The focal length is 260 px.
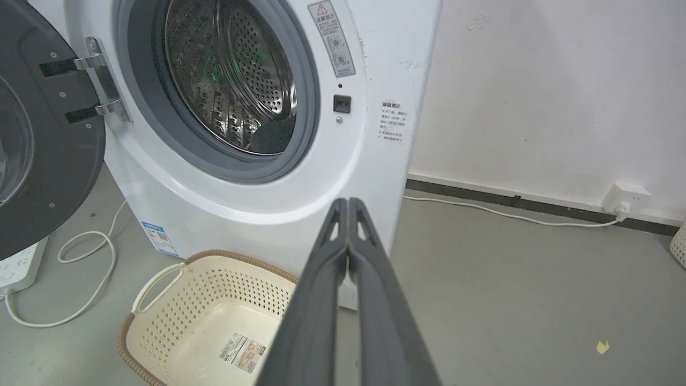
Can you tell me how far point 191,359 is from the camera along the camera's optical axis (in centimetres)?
51.4

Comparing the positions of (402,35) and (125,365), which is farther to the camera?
(125,365)

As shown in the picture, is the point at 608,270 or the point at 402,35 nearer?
the point at 402,35

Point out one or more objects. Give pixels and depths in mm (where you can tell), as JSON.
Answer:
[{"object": "socket", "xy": [624, 195], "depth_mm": 750}, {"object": "white cable", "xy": [110, 267]}, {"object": "power strip", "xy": [16, 266]}]

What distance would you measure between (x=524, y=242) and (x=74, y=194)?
42.73 inches

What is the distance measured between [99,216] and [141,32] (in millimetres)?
751

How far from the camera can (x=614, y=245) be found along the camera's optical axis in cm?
76.7

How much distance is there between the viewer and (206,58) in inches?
18.90

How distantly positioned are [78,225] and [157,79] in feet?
2.339

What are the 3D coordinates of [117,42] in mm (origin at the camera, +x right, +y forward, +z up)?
(-341, 383, 225)

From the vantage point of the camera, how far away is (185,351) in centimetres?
52.6

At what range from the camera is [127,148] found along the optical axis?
491 millimetres

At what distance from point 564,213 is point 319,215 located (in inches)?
34.37

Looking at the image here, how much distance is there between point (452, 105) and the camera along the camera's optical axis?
0.788 metres

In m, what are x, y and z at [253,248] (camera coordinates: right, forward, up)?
(-0.184, 0.549, -0.122)

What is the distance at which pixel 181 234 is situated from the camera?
23.84 inches

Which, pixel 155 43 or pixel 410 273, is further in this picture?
pixel 410 273

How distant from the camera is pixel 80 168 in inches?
17.10
